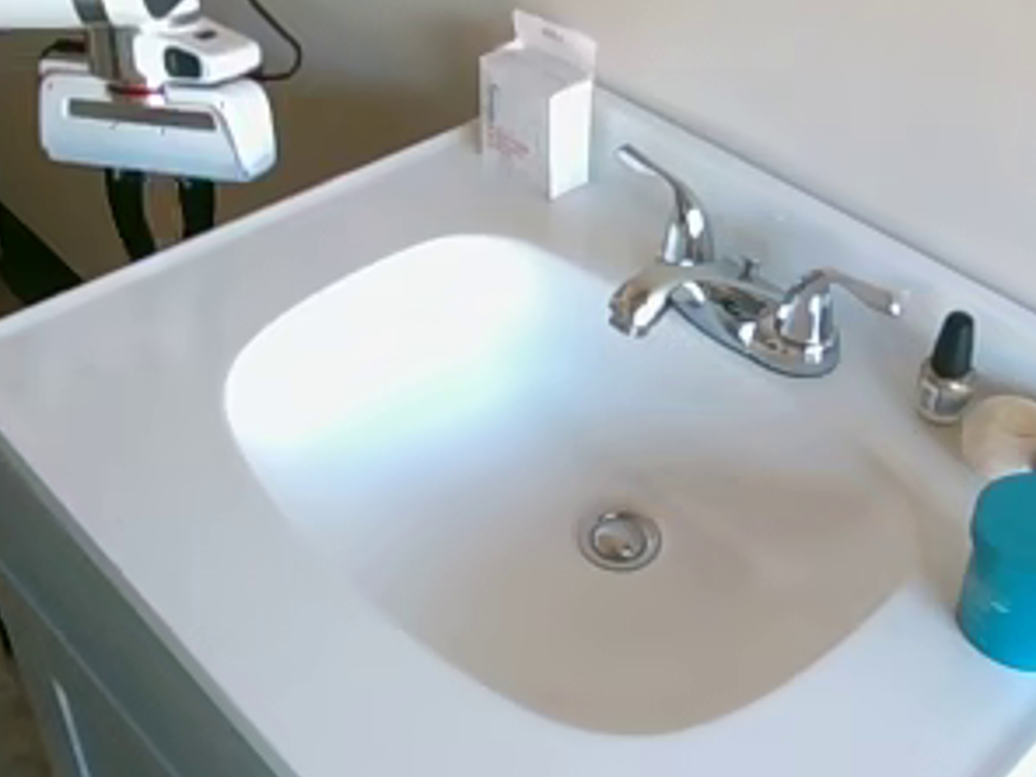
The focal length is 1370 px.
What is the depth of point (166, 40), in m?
1.01
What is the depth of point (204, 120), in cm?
103.5
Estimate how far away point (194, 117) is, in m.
1.04
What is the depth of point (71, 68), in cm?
107.0
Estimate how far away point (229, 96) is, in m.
1.01
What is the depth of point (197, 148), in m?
1.04
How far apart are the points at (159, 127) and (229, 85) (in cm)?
7.4
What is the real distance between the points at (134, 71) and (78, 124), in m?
0.10
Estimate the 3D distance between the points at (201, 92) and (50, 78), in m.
0.15
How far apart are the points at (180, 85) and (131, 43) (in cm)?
4.6
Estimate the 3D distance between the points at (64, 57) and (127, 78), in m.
0.10
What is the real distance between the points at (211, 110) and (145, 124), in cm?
6.5
